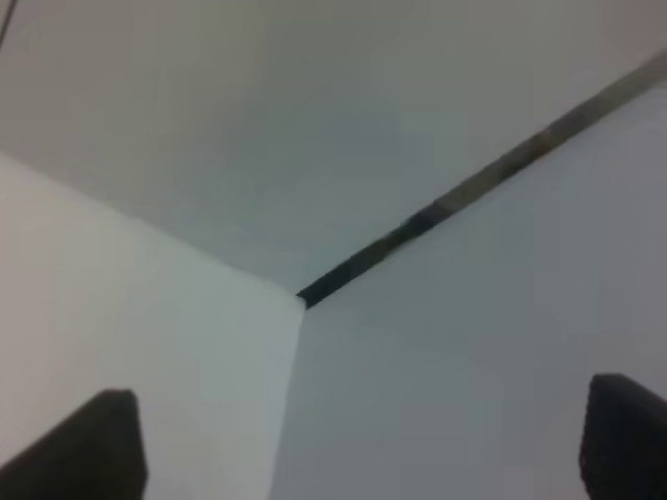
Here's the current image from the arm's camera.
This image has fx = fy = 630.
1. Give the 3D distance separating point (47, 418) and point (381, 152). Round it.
approx 39 cm
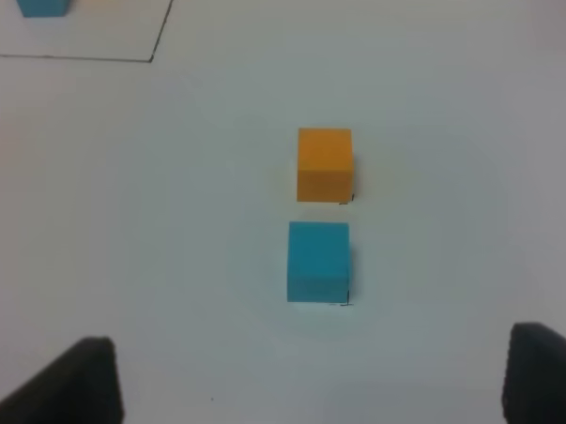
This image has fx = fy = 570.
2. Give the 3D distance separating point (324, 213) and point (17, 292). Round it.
approx 22 cm
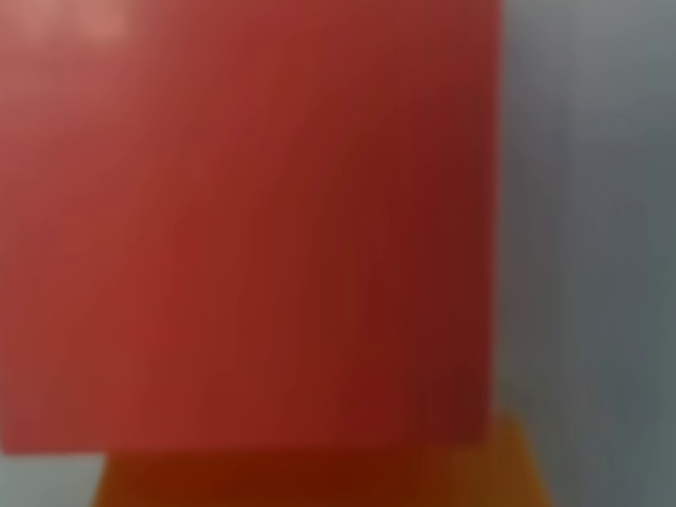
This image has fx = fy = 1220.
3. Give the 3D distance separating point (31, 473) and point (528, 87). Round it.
approx 7 cm
